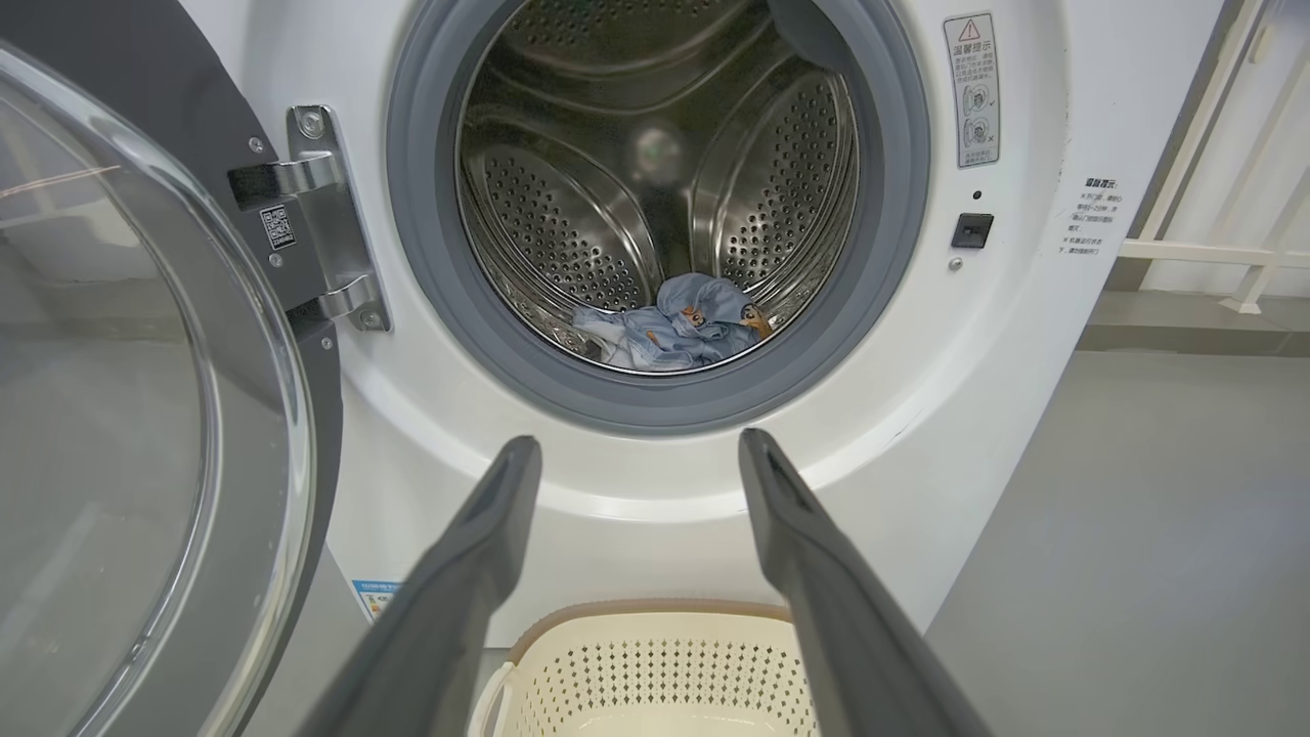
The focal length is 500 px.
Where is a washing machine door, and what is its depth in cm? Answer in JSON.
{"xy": [123, 408], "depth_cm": 18.6}
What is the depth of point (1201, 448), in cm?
83.8
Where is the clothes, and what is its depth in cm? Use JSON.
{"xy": [675, 328], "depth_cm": 48.5}
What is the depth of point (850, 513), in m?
0.410
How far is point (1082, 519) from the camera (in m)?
0.701
